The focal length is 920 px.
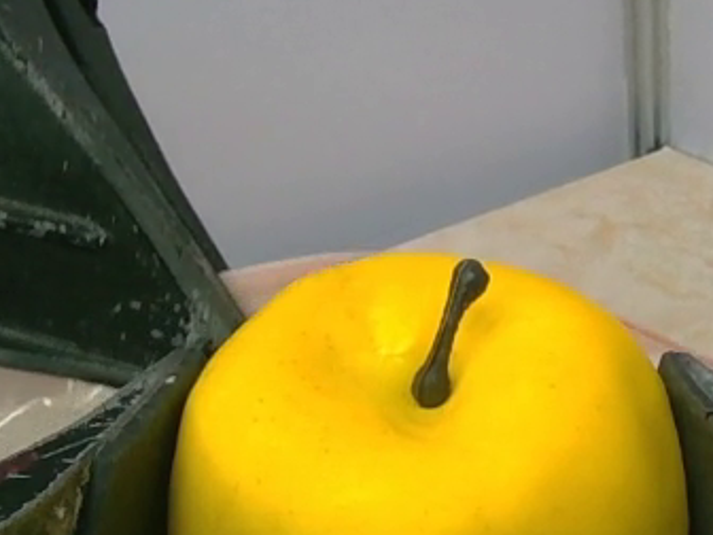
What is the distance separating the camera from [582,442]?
0.106m

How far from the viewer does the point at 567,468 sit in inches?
4.08

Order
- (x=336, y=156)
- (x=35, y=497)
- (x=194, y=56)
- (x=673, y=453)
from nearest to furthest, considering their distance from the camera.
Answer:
1. (x=35, y=497)
2. (x=673, y=453)
3. (x=194, y=56)
4. (x=336, y=156)

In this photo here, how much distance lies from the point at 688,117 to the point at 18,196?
0.815 m

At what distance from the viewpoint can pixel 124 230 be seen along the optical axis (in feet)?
0.509

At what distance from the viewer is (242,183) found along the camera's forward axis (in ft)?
2.499

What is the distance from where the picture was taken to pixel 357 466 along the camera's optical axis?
10.5 cm

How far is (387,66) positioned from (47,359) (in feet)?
2.137

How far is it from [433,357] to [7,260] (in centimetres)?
8.0

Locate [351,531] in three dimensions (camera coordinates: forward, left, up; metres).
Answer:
(0.100, 0.000, -0.028)

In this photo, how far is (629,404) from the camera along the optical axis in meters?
0.113

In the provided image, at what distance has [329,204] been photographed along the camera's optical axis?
80.3 centimetres

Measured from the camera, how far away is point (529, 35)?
0.822m

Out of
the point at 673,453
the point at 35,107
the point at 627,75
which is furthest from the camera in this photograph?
the point at 627,75

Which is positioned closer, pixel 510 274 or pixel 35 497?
pixel 35 497

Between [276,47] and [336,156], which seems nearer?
[276,47]

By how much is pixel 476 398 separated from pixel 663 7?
2.709 ft

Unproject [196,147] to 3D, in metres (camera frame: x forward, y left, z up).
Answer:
(0.736, 0.122, 0.094)

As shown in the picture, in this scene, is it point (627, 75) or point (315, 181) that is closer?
point (315, 181)

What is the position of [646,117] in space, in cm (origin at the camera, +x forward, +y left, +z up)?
(89.9, -29.4, 15.1)

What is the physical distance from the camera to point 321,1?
734mm

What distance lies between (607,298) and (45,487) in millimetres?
590

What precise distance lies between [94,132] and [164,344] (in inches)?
1.42
